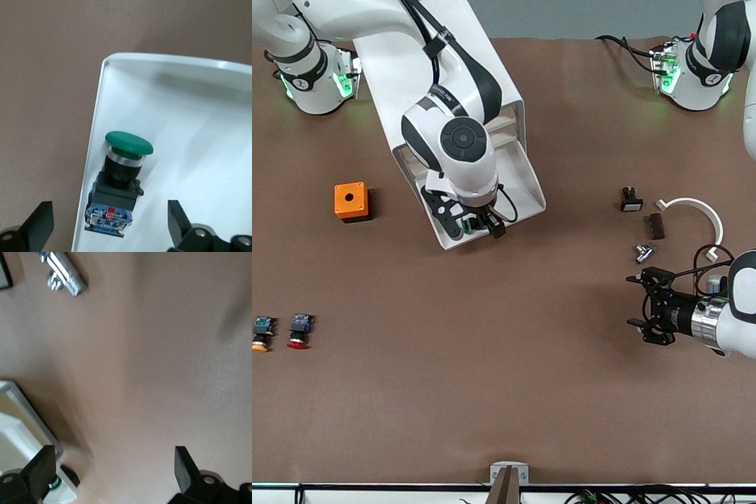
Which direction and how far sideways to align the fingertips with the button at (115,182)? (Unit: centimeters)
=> 0.5cm right
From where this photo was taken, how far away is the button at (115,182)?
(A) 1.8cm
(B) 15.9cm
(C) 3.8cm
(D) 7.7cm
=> (B)
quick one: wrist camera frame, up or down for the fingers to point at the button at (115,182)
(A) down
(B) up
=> (B)
